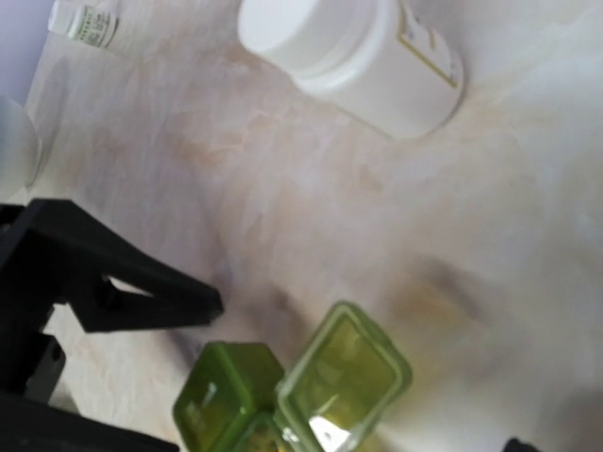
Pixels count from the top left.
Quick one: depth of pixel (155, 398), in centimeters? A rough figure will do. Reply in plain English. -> Seen from the camera, pixel (155, 398) lies at a depth of 22 centimeters.
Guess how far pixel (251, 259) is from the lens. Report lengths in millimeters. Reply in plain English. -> Pixel (251, 259) has a depth from the camera of 186 millimeters.
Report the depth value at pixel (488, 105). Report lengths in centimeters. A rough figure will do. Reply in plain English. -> The distance between the lens and pixel (488, 105) is 12 centimeters.
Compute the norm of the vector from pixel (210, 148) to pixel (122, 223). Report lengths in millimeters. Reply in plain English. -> The distance separating pixel (210, 148) and pixel (122, 223) is roughly 94 millimeters.
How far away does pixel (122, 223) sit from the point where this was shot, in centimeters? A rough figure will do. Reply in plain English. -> The camera is separated from pixel (122, 223) by 28 centimeters.
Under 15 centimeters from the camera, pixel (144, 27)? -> No
